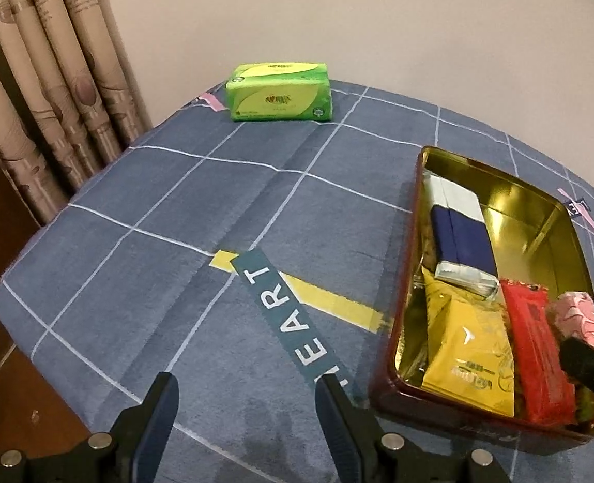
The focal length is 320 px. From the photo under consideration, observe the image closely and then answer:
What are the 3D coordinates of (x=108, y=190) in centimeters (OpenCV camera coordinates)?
(-21.8, -6.9, 32.6)

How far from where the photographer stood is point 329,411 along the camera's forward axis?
92 mm

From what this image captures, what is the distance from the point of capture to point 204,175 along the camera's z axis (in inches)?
13.11

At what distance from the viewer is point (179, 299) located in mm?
225

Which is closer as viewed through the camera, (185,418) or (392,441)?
(392,441)

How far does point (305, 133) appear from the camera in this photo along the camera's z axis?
0.386 meters

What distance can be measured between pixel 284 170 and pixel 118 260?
18.9 cm

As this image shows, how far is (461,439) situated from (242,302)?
183 millimetres

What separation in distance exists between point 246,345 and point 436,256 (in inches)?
5.71

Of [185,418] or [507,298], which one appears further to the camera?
[507,298]

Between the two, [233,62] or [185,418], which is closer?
[185,418]

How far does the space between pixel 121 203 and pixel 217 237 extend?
13.5 centimetres

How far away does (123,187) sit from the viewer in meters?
0.328

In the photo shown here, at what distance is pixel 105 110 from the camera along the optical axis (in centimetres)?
68.5

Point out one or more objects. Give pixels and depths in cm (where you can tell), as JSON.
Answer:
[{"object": "curtains", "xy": [43, 56], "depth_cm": 46.0}, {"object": "green tissue pack", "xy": [280, 91], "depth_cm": 37.9}, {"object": "pink pack", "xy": [580, 320]}, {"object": "tin", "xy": [405, 299], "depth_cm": 17.2}]

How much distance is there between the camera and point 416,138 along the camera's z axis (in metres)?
0.390

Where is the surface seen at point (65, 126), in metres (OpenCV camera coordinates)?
(-0.543, -0.315, 0.594)

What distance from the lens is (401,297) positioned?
0.176 m
